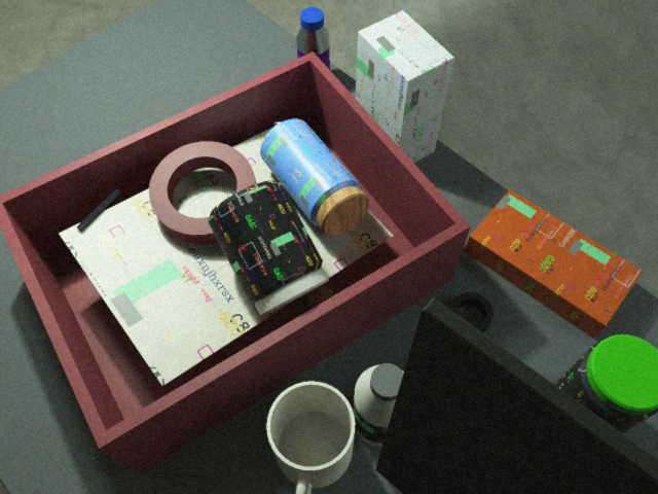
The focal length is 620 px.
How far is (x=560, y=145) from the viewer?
116.3 centimetres

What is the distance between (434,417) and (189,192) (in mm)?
460

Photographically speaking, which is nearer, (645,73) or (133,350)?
(133,350)

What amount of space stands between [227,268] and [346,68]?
1.00 m

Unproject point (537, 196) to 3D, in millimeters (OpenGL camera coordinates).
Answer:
(440, 108, -1304)

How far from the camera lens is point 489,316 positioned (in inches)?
26.84

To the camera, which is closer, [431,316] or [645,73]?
[431,316]

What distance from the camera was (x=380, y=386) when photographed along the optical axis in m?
0.53

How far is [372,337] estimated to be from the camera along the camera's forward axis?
69.1cm

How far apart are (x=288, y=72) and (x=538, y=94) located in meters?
0.58

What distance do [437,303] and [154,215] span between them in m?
0.50

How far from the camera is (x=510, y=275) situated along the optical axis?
0.71 meters

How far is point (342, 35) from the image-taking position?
196.2 centimetres

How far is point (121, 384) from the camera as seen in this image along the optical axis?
0.66m

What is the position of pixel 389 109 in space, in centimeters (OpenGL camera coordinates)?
(7.2, 16.3, -73.3)

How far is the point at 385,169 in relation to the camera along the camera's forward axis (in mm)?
709

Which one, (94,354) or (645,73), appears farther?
(645,73)
